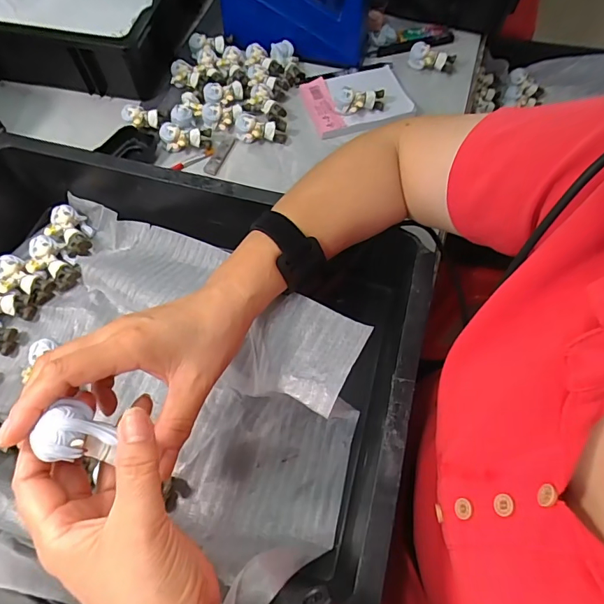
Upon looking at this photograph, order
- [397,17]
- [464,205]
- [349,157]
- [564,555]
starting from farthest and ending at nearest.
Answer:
[397,17] > [349,157] > [464,205] > [564,555]

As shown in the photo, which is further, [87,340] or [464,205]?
[464,205]

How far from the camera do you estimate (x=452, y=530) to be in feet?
0.843

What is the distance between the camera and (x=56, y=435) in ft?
0.698

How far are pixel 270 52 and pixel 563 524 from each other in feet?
1.846

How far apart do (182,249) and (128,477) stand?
25.5 cm

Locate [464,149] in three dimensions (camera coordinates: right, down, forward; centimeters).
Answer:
(10.8, -10.1, 28.6)

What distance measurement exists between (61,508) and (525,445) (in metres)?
0.241

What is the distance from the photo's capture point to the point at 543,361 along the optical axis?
0.767 feet

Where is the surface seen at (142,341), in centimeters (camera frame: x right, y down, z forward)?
(-9.1, 2.3, 24.5)

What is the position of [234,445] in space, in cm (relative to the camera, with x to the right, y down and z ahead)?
(-5.7, 12.2, 36.4)

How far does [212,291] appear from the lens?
28.9cm

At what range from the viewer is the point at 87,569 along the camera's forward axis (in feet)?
0.630

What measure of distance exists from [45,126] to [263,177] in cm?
29.1

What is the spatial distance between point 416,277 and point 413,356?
0.227 feet

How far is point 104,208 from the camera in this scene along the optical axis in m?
0.463

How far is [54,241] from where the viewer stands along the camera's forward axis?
0.447 m

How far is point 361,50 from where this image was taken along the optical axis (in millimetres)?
549

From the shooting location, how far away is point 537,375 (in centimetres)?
23.5

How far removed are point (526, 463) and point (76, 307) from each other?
1.326 feet

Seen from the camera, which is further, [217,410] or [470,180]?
[217,410]

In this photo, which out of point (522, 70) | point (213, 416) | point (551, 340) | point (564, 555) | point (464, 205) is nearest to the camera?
point (564, 555)

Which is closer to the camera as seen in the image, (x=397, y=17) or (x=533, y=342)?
(x=533, y=342)
